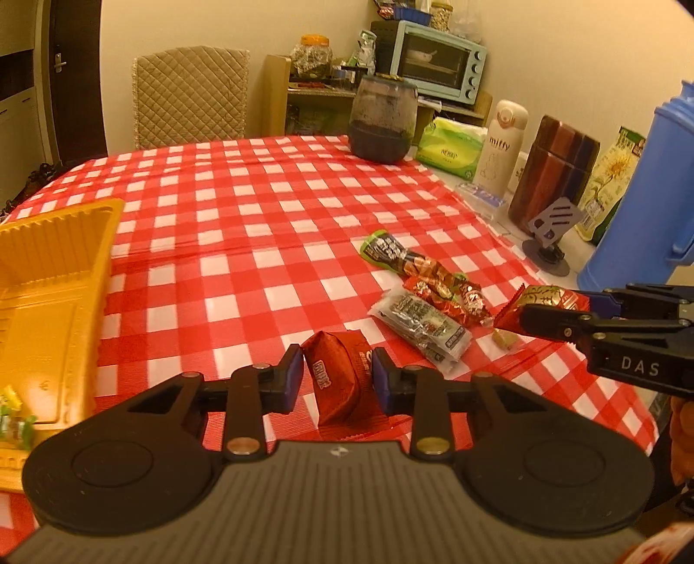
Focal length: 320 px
<question>camera to pixel (x=462, y=246) longer than camera to the dark red snack packet at pixel (x=336, y=382)?
a. Yes b. No</question>
<answer>a</answer>
<question>Pixel (x=504, y=159) — depth?
a. 32.2 centimeters b. 114.1 centimeters c. 49.1 centimeters d. 74.9 centimeters</question>
<answer>c</answer>
<question>I'd like the distance from the camera to pixel (x=463, y=23).
a. 101.3 centimeters b. 216.8 centimeters</question>
<answer>a</answer>
<question>Say the depth of pixel (x=237, y=502).
a. 17.6 centimeters b. 4.3 centimeters c. 8.7 centimeters d. 2.1 centimeters</question>
<answer>b</answer>
<question>Camera-to-pixel (x=368, y=354) range?
a. 27.1 centimeters b. 14.8 centimeters</question>
<answer>b</answer>
<question>How much more remote from the camera is pixel (x=214, y=110) than pixel (x=322, y=390)?
a. 344.6 centimeters b. 217.7 centimeters c. 86.9 centimeters d. 137.5 centimeters</question>
<answer>c</answer>
<question>Based on this photo, what's the distance between the dark red snack packet at pixel (x=336, y=382) and pixel (x=462, y=246)?
a. 56.3 centimeters b. 31.7 centimeters</question>
<answer>b</answer>
